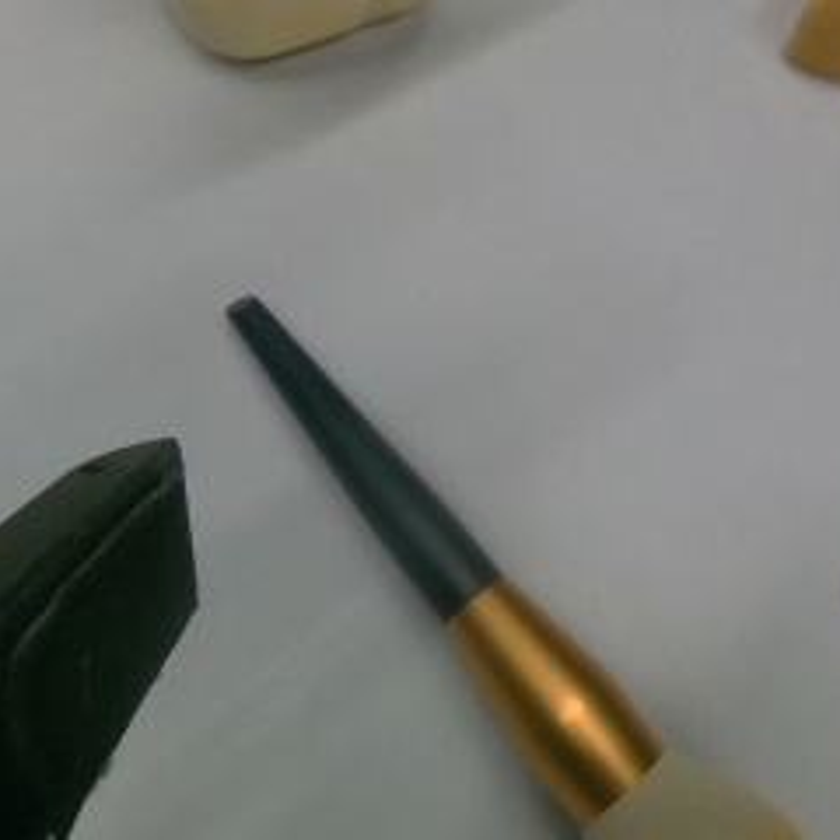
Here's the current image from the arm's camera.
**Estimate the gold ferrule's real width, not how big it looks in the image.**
2 cm

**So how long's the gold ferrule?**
5 cm

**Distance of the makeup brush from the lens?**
14 cm

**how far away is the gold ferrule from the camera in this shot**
14 cm

